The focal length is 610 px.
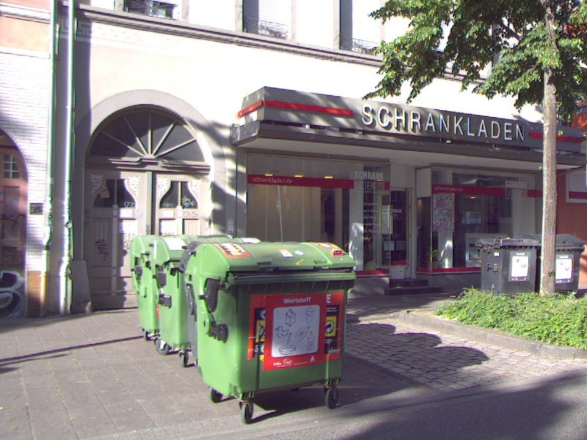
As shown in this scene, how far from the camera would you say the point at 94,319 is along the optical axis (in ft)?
33.7

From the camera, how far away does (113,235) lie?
39.4 ft

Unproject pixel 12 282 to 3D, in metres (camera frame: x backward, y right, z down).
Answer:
(-11.29, -4.92, 1.06)

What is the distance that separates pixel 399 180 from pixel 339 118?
12.1 feet

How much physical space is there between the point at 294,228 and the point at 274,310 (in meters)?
10.7

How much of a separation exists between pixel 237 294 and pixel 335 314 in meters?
0.93

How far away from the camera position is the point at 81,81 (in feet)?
37.9

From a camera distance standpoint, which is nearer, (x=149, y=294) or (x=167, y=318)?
(x=167, y=318)

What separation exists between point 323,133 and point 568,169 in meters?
8.82

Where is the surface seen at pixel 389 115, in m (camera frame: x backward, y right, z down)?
(-12.70, 2.05, -2.13)

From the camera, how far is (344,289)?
217 inches

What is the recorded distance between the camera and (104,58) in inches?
461

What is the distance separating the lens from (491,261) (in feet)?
39.3

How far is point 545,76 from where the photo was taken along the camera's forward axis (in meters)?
9.97

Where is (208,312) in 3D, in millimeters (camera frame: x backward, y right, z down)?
(-5288, -709, 757)

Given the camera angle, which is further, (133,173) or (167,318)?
(133,173)

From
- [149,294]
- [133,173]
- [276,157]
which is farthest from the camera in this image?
[276,157]

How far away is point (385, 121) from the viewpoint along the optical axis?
41.7 feet

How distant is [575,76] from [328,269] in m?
7.77

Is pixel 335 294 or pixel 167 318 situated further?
pixel 167 318

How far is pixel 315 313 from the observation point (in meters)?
5.32

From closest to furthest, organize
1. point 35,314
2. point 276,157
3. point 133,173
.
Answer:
point 35,314, point 133,173, point 276,157

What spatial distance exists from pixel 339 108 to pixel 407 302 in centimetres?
399
